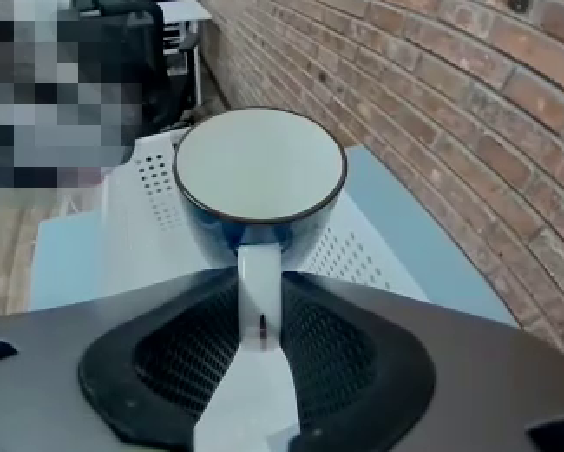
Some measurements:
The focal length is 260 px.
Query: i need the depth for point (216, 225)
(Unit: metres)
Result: approx. 0.108 metres
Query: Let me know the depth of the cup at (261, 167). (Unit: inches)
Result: approx. 4.5 inches
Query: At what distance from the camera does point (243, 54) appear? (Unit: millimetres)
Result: approx. 1245 millimetres
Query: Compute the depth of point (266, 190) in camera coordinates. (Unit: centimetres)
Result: approx. 11.0 centimetres
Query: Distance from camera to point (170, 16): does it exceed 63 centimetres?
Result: yes
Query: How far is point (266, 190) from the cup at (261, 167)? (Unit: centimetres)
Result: approx. 1.2 centimetres
